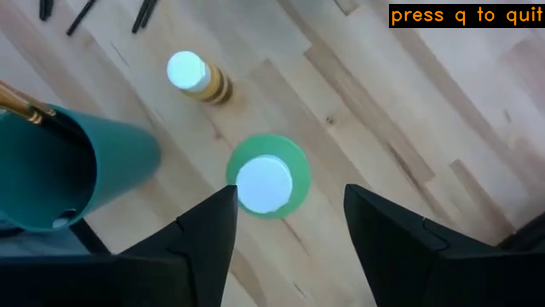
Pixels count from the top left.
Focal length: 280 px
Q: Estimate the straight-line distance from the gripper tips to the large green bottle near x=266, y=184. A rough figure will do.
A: 3 cm
